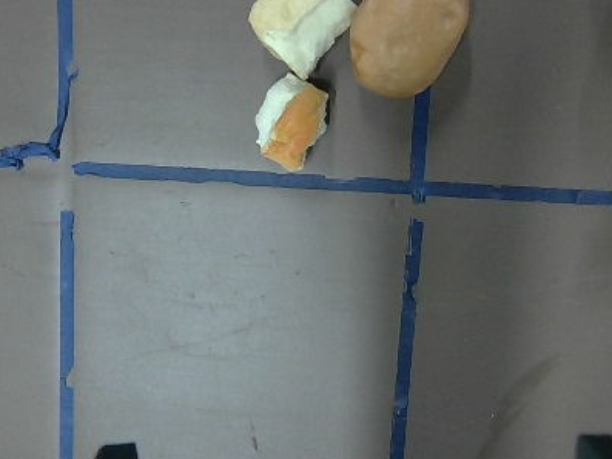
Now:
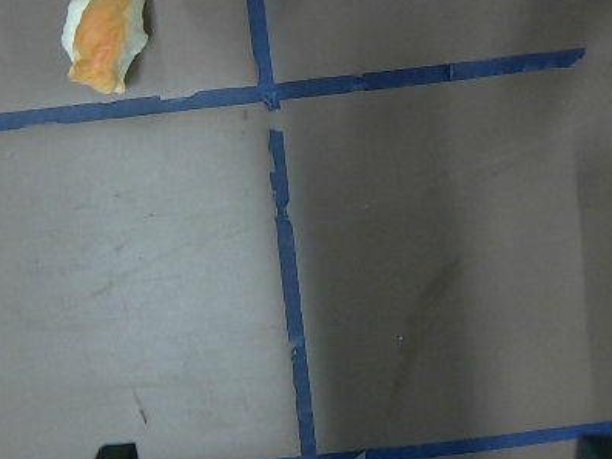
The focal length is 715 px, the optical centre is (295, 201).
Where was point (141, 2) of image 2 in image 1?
[327, 97]
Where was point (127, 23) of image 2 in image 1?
[319, 118]
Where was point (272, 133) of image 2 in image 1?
[414, 222]
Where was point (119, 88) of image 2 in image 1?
[300, 167]
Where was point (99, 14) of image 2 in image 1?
[301, 108]
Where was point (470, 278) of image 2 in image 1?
[562, 374]
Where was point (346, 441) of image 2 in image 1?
out of view
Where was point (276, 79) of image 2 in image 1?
[426, 177]
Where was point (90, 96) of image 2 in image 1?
[267, 166]
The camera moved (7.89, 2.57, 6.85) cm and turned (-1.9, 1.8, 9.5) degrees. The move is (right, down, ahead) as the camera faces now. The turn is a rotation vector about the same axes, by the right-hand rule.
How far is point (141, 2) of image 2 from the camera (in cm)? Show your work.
Match in image 1: (327, 97)
Lens distortion: small
With the camera's turn undone = (327, 97) rotated by (1.9, -1.8, -9.5) degrees = (285, 71)
Disparity in x = 285 - 141 = 144 px
Pixels from centre = 285 - 295 = -10 px
Depth = (focal length · move right - pixels from centre · move ahead) / disparity = (715 · 7.89 - (-10) · 6.85) / 144 = (5641.35 - (-68.5)) / 144 = 5709.85 / 144 = 39.7 cm
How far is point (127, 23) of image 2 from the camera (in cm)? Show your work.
Match in image 1: (319, 118)
Lens distortion: small
With the camera's turn undone = (319, 118) rotated by (1.9, -1.8, -9.5) degrees = (281, 93)
Disparity in x = 281 - 127 = 154 px
Pixels from centre = 281 - 295 = -14 px
Depth = (focal length · move right - pixels from centre · move ahead) / disparity = (715 · 7.89 - (-14) · 6.85) / 154 = (5641.35 - (-95.9)) / 154 = 5737.25 / 154 = 37.3 cm
